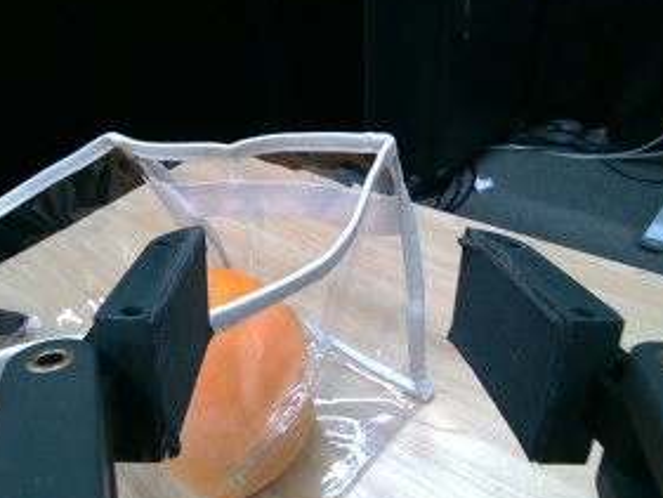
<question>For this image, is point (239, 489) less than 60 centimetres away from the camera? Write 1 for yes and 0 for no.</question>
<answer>1</answer>
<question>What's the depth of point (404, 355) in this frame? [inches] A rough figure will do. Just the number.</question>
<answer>16</answer>
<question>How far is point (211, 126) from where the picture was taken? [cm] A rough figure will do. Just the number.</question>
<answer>142</answer>
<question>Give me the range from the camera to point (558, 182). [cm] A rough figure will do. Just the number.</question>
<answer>174</answer>
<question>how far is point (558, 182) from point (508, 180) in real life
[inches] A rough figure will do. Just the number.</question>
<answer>6</answer>
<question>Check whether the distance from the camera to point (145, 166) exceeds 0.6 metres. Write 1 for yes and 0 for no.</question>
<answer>0</answer>
